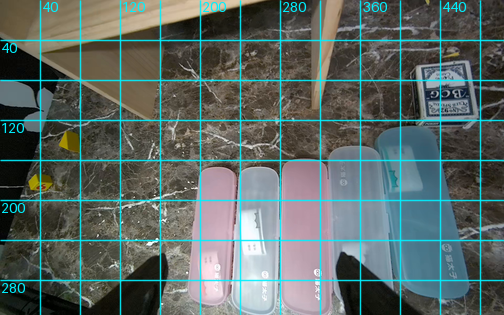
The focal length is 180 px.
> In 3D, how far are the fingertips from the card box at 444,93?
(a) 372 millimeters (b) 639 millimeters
(a) 372 millimeters
